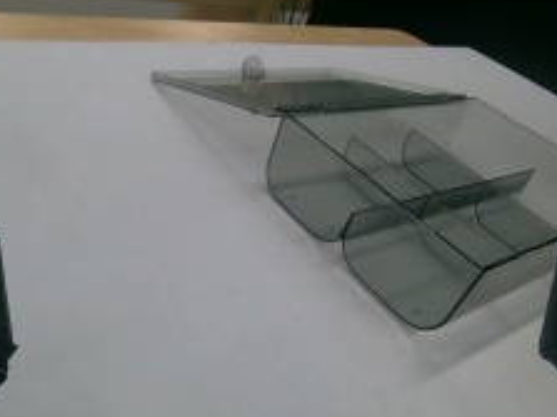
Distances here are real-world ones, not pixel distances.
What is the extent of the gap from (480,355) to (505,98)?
419 millimetres

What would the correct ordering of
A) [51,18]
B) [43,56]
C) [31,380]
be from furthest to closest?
[51,18] > [43,56] > [31,380]

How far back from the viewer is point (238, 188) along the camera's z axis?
0.290 metres

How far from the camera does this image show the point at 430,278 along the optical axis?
23.1cm

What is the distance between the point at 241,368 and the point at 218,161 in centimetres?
14.3

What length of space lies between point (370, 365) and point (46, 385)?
122 millimetres

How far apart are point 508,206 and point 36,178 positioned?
28.9 cm

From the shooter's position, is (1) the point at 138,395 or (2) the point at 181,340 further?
(2) the point at 181,340

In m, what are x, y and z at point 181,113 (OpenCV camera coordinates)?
(-0.062, -0.059, 0.339)

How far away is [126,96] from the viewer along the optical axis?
0.337 m

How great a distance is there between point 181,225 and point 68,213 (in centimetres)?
5.0

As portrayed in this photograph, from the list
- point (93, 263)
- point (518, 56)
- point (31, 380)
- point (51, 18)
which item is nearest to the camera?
point (31, 380)

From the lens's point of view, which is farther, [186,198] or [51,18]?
[51,18]

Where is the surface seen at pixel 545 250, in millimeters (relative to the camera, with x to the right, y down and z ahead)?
(116, 19, 251)

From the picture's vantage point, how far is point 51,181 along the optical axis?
0.799ft

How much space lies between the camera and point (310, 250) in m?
0.265

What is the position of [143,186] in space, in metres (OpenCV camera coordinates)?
(-0.067, -0.011, 0.264)

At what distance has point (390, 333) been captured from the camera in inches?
9.22

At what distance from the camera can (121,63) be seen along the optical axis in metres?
0.375

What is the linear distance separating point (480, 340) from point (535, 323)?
4.4 centimetres

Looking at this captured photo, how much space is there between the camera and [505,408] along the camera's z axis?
0.221m

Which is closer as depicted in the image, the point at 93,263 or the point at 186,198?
the point at 93,263

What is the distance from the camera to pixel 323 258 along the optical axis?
10.36 inches
